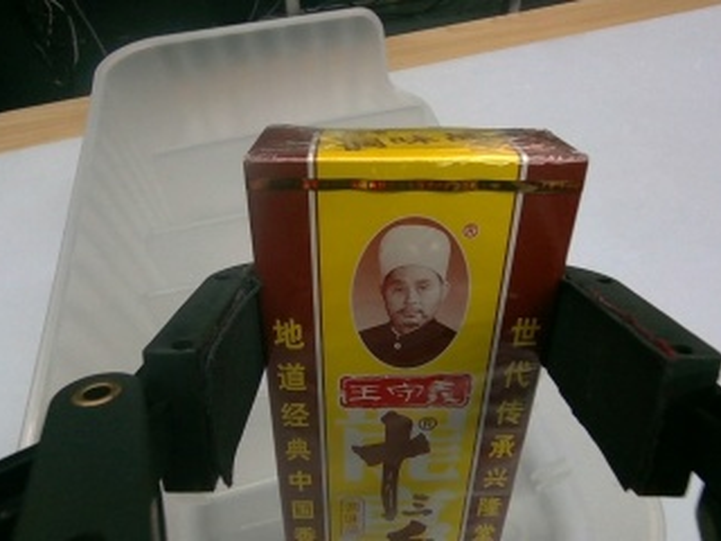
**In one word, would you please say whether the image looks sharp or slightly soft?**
Soft

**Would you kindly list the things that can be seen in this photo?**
A printed box, two dark gripper fingers, a translucent plastic container and a white surface with a wooden edge.

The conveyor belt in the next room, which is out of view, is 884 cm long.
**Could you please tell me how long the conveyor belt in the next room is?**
884 cm

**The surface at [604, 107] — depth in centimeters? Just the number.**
32.7

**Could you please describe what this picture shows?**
A dark two-fingered gripper is holding a yellow and dark red box with Chinese writing and a man's portrait on it, above a translucent plastic container on a white surface.

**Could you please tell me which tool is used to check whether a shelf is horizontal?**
A spirit level

